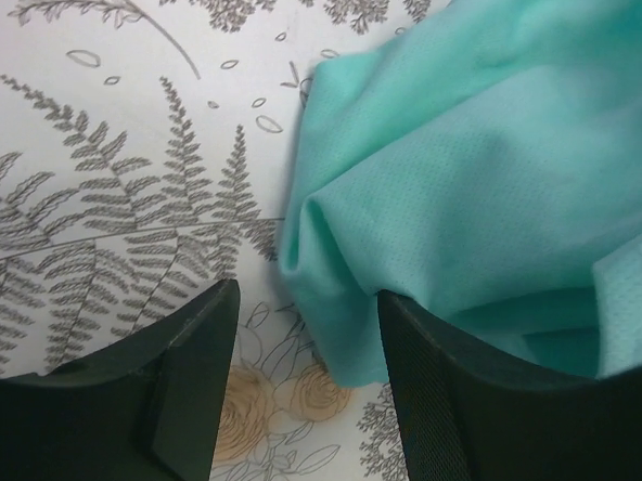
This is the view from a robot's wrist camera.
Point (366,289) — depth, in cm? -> 14.2 centimetres
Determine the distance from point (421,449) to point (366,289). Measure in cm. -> 6.0 centimetres
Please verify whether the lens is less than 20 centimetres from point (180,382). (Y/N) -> Y
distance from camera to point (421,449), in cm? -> 9.0 centimetres
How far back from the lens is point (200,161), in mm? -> 141 millimetres
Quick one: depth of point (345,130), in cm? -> 14.2 centimetres
